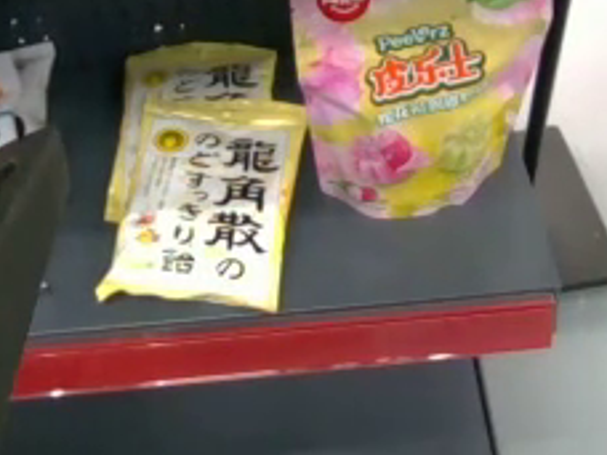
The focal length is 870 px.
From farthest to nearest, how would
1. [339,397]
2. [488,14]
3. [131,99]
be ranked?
[339,397] → [131,99] → [488,14]

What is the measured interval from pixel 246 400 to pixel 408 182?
491mm

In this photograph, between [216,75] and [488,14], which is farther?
[216,75]

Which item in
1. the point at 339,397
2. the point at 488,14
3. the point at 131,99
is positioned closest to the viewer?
the point at 488,14

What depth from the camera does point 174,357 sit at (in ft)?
2.14

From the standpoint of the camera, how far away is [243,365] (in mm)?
657

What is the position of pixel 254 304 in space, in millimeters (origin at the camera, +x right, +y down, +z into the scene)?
(-36, 55, 638)

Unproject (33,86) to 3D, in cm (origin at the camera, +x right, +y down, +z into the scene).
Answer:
(-23.7, -12.4, 77.1)

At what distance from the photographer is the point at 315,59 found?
590 mm

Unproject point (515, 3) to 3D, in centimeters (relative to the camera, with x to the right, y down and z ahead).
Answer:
(14.1, -15.0, 57.8)

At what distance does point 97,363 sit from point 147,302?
57 millimetres

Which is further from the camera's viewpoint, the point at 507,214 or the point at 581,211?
the point at 581,211

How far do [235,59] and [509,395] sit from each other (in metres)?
0.68

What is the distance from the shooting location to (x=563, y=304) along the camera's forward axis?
4.216ft

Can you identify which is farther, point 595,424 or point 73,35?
point 595,424

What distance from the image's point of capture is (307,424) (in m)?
1.05

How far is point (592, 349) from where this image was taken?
4.086ft

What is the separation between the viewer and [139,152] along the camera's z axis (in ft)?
2.34

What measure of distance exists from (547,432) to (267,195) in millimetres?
684

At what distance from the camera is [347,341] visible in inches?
25.85

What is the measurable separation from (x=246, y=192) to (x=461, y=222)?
17.4cm

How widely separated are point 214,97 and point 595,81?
0.96 meters

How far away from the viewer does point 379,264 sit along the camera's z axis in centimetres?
67.4
